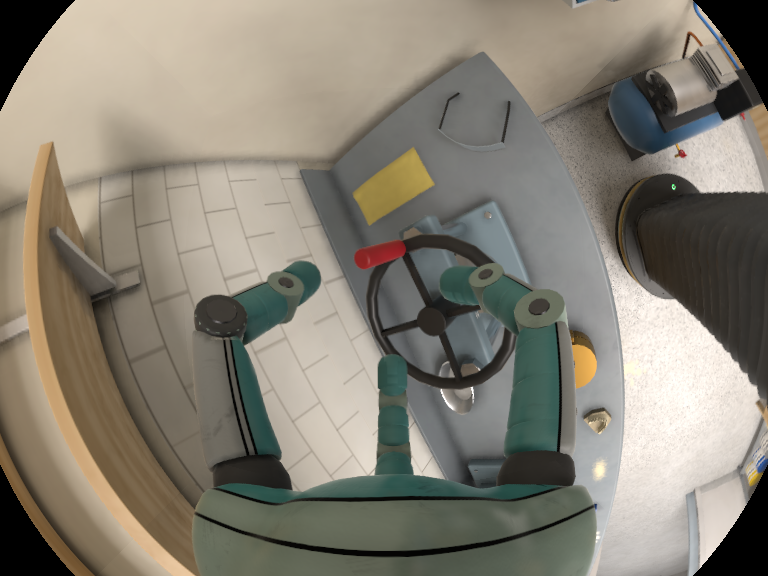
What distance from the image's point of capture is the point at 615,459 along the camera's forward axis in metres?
0.396

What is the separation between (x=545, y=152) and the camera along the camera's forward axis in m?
0.382

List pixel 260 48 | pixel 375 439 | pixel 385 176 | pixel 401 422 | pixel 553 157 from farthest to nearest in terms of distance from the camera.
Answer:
pixel 385 176 → pixel 375 439 → pixel 553 157 → pixel 260 48 → pixel 401 422

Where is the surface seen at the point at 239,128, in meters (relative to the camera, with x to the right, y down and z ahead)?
(-0.302, -0.333, 0.399)

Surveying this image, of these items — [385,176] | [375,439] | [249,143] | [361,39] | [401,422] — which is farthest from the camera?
[385,176]

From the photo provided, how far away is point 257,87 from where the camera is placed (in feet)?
1.052

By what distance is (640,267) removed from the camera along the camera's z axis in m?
0.684

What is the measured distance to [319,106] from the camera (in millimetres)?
458

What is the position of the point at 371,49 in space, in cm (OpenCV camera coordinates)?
(-2.4, -45.9, 33.8)

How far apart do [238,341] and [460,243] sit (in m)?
0.245

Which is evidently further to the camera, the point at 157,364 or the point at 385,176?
the point at 385,176

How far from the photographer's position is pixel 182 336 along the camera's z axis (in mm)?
326

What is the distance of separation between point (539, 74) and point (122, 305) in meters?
1.228

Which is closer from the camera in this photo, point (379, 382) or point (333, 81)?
point (379, 382)

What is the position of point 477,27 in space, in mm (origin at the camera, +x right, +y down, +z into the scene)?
(202, -562, 314)

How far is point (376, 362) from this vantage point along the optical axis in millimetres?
625

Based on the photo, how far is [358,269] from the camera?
0.666 metres

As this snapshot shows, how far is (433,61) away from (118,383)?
874 millimetres

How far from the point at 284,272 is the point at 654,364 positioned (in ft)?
6.039

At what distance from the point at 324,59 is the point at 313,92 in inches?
3.49

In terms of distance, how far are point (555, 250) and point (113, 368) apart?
0.817 m

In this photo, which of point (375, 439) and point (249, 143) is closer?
point (249, 143)

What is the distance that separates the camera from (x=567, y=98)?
0.713 meters
